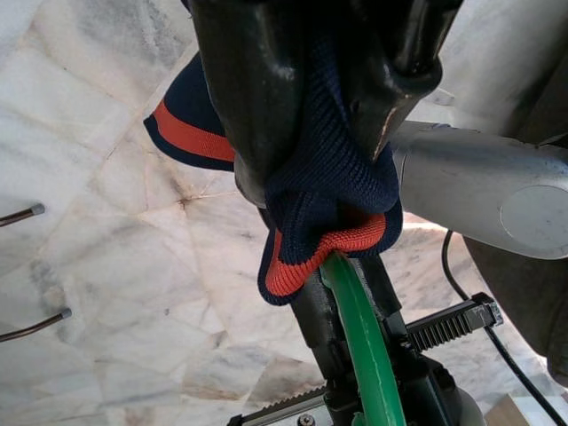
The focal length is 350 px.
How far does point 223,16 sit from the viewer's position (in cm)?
8.0

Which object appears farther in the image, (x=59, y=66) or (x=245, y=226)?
(x=245, y=226)

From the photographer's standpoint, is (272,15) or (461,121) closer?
(272,15)

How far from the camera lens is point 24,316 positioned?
111.3cm

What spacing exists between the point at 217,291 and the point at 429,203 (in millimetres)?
971

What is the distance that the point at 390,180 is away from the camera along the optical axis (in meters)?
0.068

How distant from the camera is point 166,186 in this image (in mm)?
928

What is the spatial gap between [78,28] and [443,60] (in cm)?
80.5

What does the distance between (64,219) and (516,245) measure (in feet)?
3.346

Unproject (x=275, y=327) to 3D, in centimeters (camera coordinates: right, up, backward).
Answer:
(-2.8, -40.6, -133.5)

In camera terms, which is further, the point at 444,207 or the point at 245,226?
the point at 245,226

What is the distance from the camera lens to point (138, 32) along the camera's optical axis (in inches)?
28.28

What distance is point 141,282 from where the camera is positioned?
1.104 meters

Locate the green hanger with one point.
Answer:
[359,343]

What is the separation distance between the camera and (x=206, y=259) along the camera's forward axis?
1089mm

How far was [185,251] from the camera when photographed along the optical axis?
105.8 cm

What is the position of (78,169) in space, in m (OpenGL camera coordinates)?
(-0.508, 0.127, -0.869)

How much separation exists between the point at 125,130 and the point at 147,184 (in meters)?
0.149
